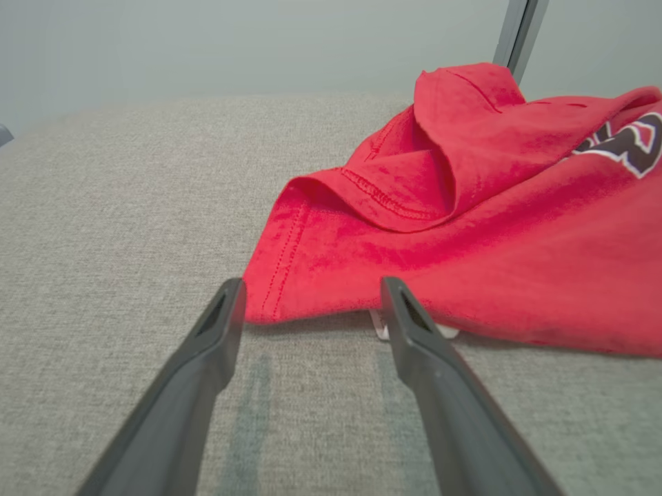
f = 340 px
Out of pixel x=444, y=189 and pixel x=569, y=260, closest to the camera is pixel x=569, y=260.
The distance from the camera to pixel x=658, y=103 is 205 mm.
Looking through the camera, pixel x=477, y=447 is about 59 mm away.
